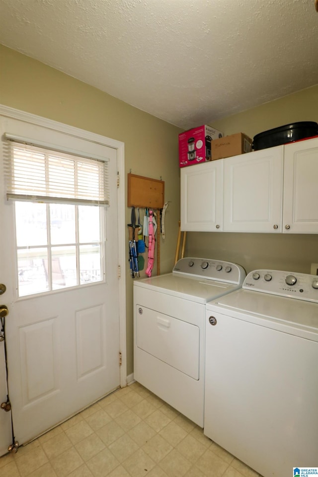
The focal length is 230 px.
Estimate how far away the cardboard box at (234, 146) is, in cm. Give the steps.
Opposite edges: (211, 150), (252, 140)
True size ≈ 33.6 cm
Size in the image = √((252 − 211)² + (150 − 140)²) = 42 px
Depth = focal length × true size ÷ size in the image = 230 × 33.6 ÷ 42 = 184.0 cm
